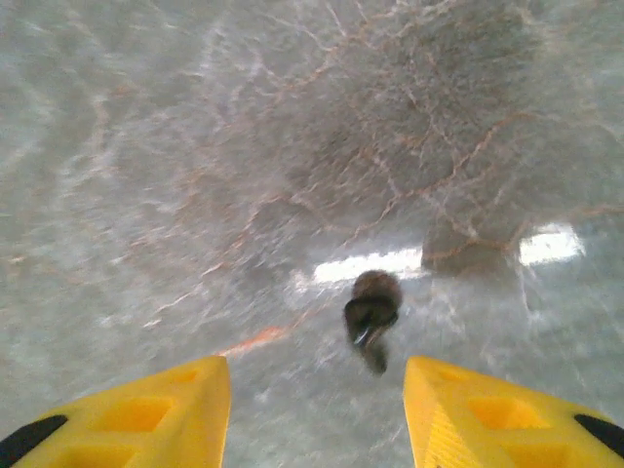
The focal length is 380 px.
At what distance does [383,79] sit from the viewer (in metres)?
0.091

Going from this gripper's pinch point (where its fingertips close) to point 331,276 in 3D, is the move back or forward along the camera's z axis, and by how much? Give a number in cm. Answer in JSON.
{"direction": "forward", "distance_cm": 2.8}

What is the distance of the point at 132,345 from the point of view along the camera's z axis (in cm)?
17.4

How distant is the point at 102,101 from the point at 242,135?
49mm

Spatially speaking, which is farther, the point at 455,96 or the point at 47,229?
the point at 47,229

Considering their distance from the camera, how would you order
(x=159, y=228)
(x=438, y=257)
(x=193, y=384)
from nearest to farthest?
(x=193, y=384), (x=438, y=257), (x=159, y=228)

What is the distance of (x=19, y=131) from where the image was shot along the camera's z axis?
13.6cm

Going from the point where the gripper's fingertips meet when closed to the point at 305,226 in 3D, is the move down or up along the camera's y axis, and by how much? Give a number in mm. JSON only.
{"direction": "up", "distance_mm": 36}

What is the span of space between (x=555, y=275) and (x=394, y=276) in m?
0.042

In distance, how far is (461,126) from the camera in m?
0.090

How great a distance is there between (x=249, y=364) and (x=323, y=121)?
0.336 feet

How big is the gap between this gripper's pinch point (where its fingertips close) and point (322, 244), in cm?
3.9

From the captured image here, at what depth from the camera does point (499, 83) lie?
84 mm

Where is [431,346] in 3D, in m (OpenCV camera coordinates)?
(0.037, 0.037, 0.121)

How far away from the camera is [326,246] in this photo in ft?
0.383

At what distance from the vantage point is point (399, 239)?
0.108m

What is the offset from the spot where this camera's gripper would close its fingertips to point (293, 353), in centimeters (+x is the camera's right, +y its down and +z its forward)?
(-0.9, 1.1, 4.9)

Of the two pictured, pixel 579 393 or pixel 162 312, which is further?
pixel 162 312

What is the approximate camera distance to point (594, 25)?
0.074 meters

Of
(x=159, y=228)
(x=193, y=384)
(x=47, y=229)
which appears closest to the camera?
(x=193, y=384)

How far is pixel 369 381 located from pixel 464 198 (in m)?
0.077

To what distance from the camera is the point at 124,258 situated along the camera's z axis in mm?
149

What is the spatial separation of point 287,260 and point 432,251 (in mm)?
46

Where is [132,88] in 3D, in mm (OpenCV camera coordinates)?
(-55, -43, 113)

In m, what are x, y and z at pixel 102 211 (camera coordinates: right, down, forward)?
(-0.079, -0.007, 0.141)

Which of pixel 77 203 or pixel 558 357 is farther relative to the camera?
pixel 77 203

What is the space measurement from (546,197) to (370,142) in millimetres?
44
